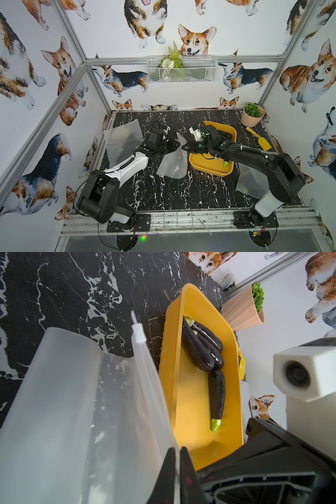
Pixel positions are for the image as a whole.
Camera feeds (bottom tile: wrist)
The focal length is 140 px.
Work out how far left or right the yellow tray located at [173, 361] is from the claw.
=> left 0.8 cm
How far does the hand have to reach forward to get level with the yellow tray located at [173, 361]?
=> 14.8 cm
